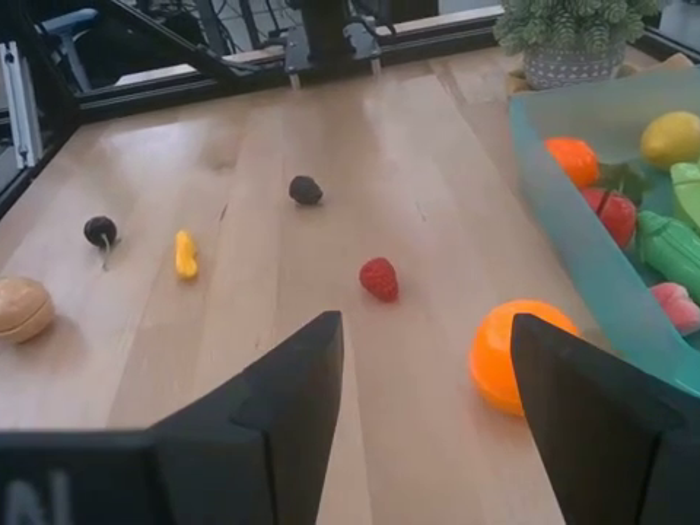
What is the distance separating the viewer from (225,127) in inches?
22.33

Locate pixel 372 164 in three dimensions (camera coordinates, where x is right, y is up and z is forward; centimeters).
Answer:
(2.2, 9.3, 44.4)

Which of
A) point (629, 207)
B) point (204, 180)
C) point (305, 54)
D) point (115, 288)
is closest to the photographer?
point (629, 207)

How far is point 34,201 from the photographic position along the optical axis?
0.50 metres

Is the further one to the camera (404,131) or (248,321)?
(404,131)

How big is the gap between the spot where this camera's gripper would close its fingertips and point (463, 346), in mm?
169

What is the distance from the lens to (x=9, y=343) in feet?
1.12

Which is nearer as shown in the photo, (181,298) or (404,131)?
(181,298)

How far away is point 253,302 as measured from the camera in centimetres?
32.9

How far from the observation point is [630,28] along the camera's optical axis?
1.228 feet

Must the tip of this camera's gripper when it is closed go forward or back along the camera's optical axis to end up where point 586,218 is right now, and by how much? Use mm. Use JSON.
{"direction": "forward", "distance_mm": 133}

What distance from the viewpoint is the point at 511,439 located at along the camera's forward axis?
22.1 centimetres

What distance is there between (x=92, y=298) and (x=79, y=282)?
3.0cm

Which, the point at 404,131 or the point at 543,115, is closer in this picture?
the point at 543,115

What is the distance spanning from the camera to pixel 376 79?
601mm

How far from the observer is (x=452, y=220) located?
357 millimetres

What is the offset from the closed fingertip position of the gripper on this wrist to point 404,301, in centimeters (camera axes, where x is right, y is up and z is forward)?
(1.6, -0.7, 19.6)

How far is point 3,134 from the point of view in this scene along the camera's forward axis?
25.52 inches

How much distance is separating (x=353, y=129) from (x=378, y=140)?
4.3 centimetres

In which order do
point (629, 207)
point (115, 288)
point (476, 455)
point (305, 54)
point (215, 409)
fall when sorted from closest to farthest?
point (215, 409), point (476, 455), point (629, 207), point (115, 288), point (305, 54)

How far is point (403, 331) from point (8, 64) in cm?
59.3

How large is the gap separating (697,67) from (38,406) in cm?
51.4

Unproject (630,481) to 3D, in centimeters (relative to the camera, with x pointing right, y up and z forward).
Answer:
(3.8, -3.0, 6.1)

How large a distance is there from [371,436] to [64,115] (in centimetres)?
61.9

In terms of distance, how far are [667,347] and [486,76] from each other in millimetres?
450

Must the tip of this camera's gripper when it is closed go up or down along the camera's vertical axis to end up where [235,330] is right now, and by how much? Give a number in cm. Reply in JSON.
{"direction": "down", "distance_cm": 2.6}

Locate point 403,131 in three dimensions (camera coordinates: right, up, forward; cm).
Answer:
(5.6, 13.5, 48.2)
